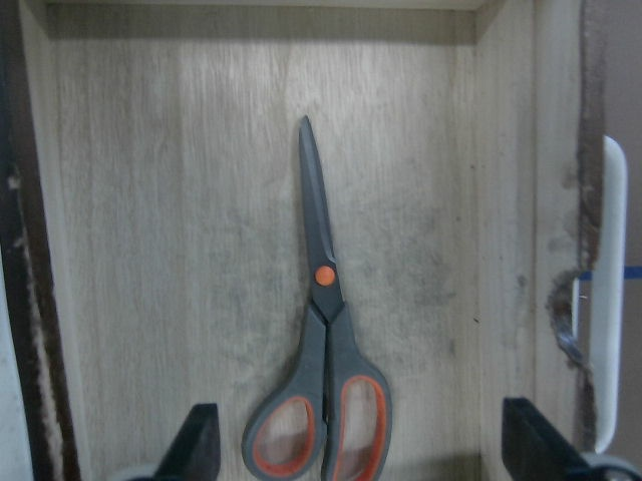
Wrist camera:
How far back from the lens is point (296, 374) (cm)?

About 23.6cm from the camera.

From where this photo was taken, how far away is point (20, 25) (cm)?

14.6cm.

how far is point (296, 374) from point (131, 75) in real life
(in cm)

Around 16.5cm.

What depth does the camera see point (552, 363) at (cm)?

The depth is 21.3cm.

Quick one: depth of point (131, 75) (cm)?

21.8cm, roughly.

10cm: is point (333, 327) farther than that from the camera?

Yep.

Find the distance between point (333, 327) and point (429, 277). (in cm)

Roughly 6.0cm in a straight line.

